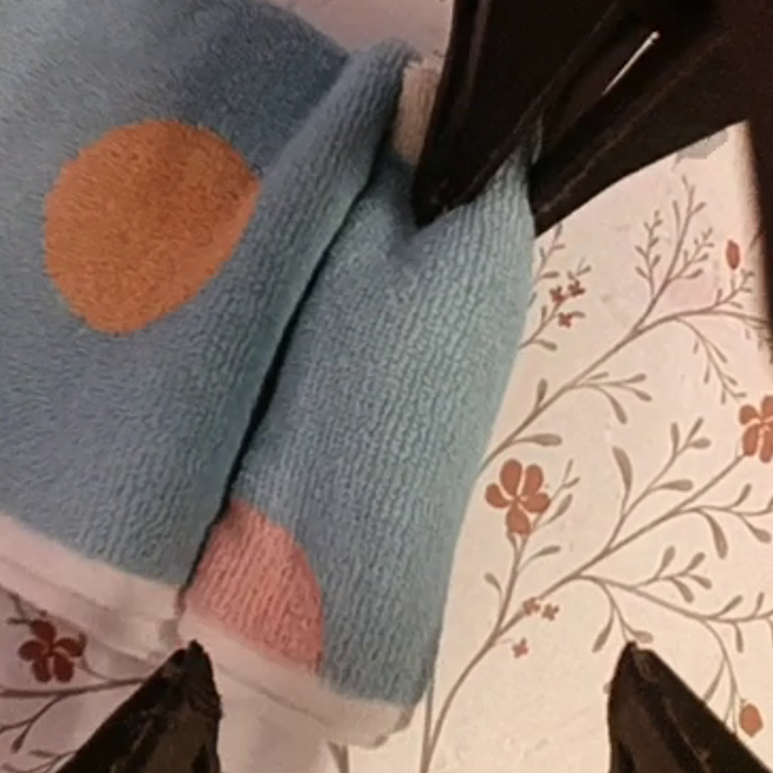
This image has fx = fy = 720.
| the blue towel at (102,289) lateral offset from jaws | left by 0.058 m |
| jaw tips to the blue towel forward along the approach axis | 0.054 m |
| fingers-to-blue towel vertical offset, tool frame | up by 0.038 m |
